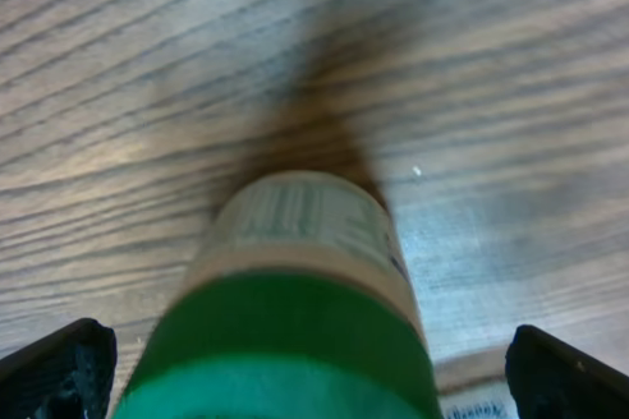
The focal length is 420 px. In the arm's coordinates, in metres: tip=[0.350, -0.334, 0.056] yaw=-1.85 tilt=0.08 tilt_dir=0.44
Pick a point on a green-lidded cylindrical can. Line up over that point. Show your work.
Green-lidded cylindrical can: pixel (287, 344)
Where the gripper would land: (312, 227)
Gap right in the image ~ -0.001 m
Gap up in the image ~ 0.019 m (as if seen from straight overhead; perspective puts the point's pixel below the landing spot)
Image right, in the arm's axes = (cos(yaw), sin(yaw)) = (cos(-1.85), sin(-1.85)) = (-0.276, -0.961)
Image up, in the arm's axes = (-sin(yaw), cos(yaw)) = (0.961, -0.276)
Move = gap right * image right + gap up * image up = -0.001 * (-0.276, -0.961) + 0.019 * (0.961, -0.276) = (0.019, -0.004) m
Target = tip + move = (0.350, -0.334) + (0.019, -0.004) = (0.369, -0.338) m
Length of the move = sqrt(0.019**2 + (-0.004)**2) = 0.019 m
Lined up to begin with (within 0.02 m)? 0.019 < 0.02, so yes
